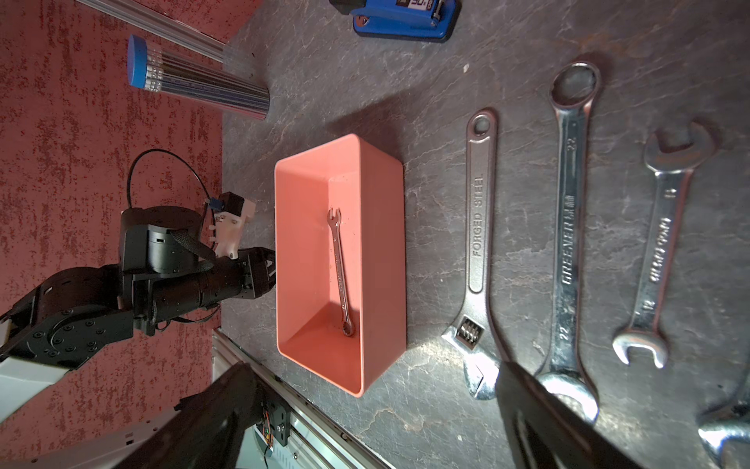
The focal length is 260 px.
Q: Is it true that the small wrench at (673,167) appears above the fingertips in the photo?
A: yes
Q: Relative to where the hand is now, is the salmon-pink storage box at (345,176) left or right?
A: left
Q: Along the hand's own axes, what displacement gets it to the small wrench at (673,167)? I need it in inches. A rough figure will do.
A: right by 8 in; up by 2 in; forward by 4 in
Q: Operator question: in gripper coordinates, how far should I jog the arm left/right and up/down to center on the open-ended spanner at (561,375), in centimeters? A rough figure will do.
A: right by 15 cm; down by 10 cm
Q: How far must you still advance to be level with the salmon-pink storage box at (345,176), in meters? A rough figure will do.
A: approximately 0.31 m
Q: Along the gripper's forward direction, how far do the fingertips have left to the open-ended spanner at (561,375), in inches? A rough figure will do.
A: approximately 3 in
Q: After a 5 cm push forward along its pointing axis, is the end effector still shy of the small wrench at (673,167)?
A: yes
